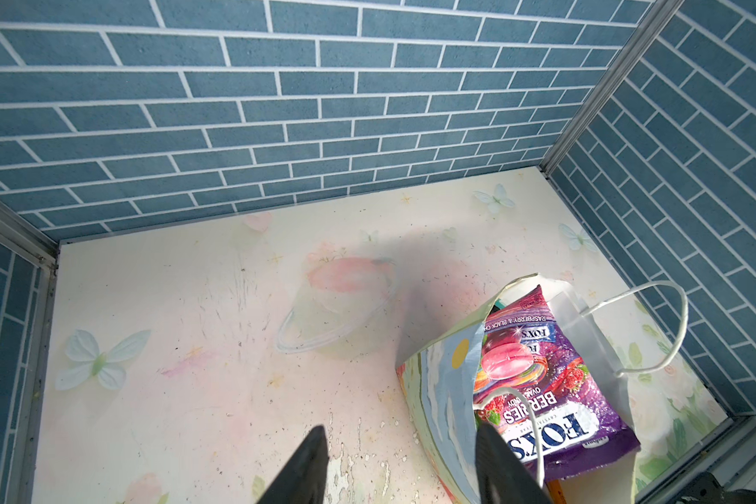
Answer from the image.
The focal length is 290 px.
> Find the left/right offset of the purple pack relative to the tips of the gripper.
13.8cm to the right
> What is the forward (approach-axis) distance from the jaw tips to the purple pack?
~16.7cm
